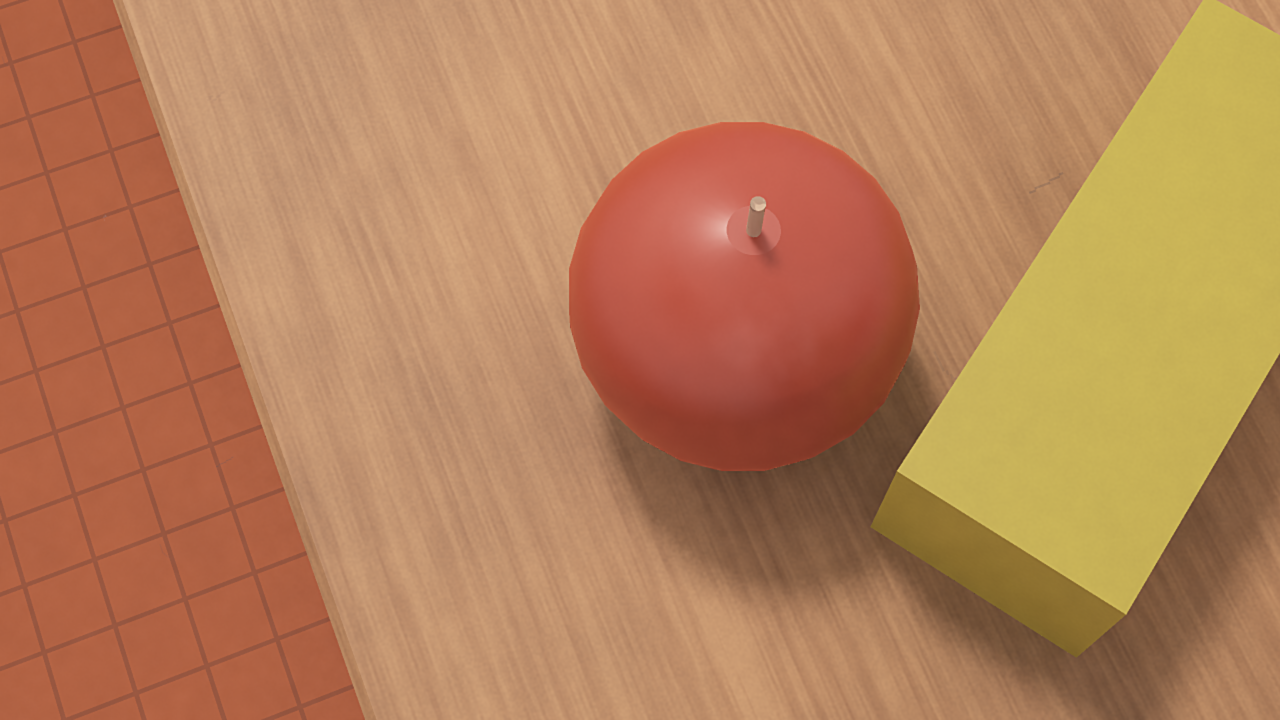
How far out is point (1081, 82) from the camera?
38.0cm

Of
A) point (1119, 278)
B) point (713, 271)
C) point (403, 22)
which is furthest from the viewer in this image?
point (403, 22)

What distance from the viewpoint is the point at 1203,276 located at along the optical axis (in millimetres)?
327

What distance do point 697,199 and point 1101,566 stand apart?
0.090 metres

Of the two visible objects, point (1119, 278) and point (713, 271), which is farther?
point (1119, 278)

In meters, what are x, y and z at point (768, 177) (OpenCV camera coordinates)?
(0.021, -0.030, 0.310)

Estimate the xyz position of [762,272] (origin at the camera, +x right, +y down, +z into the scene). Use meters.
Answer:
(0.020, -0.014, 0.303)

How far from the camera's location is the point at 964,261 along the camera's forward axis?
36.6cm

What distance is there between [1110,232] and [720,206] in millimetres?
73

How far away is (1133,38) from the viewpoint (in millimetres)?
384

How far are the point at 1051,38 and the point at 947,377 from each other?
7.8cm

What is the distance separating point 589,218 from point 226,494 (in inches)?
34.97

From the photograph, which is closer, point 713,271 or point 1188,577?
point 713,271

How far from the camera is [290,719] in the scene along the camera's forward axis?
3.682 feet

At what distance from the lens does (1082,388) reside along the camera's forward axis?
319 mm

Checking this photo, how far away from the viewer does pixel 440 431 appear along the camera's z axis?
0.352 meters

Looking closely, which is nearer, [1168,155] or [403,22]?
[1168,155]

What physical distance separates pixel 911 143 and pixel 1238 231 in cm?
7.1

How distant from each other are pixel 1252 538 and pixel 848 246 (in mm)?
102

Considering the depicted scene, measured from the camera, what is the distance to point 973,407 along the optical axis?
31.8cm

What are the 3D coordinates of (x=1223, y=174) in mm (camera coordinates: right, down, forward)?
(104, -33, 334)

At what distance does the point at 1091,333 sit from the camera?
323 millimetres

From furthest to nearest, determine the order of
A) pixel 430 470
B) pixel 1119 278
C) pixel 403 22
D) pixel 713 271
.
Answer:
pixel 403 22
pixel 430 470
pixel 1119 278
pixel 713 271
